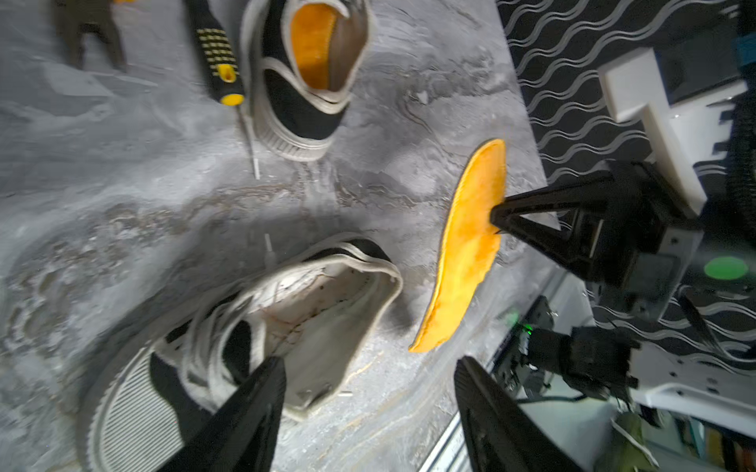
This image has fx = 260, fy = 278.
Input: To push the shoe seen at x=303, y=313 closer to the orange fleecy insole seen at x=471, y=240, which way in the camera image should the gripper shove it, right or left?
Output: right
Input: Sliding the orange fleecy insole toward the shoe? Push it left or right, as the camera sees it?
Output: left
